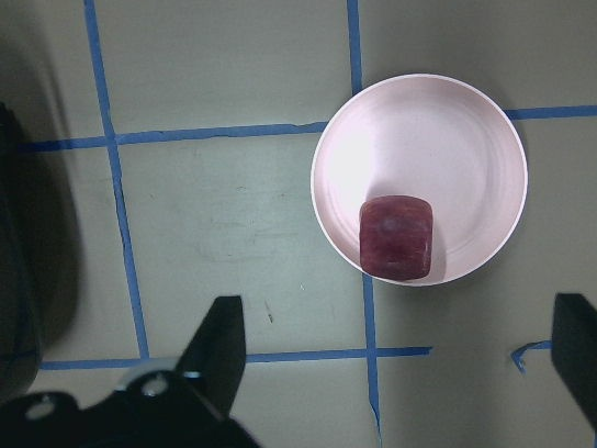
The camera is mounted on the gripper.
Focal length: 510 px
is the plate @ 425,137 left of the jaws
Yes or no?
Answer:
No.
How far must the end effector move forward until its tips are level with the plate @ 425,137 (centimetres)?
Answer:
33 centimetres forward.
